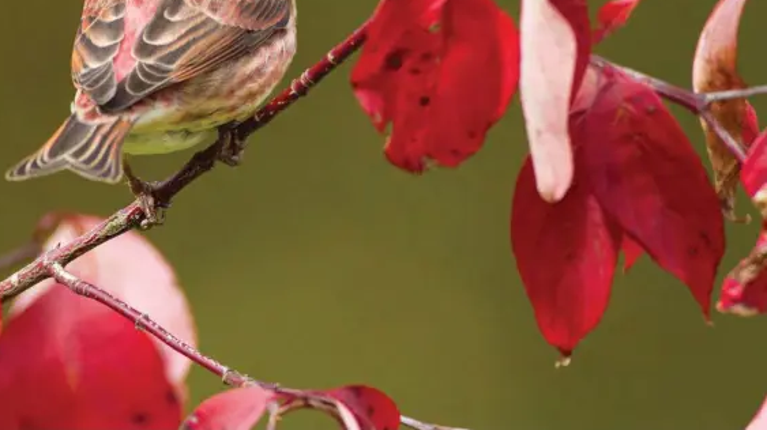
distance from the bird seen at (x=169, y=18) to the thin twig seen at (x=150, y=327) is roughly 18.8 centimeters
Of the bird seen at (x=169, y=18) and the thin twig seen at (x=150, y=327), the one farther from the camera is the bird.
